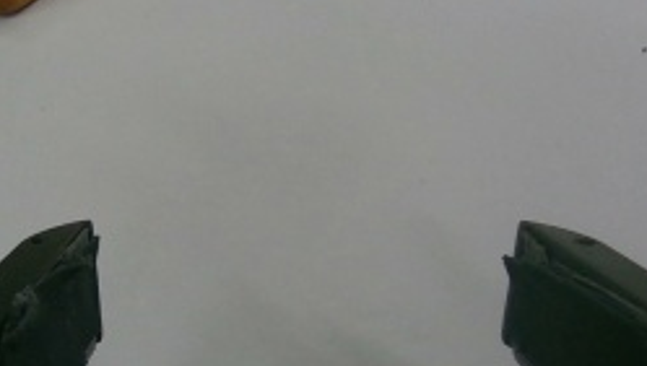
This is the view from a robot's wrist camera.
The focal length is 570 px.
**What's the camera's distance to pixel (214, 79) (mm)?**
179mm

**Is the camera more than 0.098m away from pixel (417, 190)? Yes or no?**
yes

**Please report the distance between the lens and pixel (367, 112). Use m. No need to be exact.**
0.18m

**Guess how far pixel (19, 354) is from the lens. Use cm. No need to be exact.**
6cm

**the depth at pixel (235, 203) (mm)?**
151mm

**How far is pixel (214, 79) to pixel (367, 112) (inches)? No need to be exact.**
2in

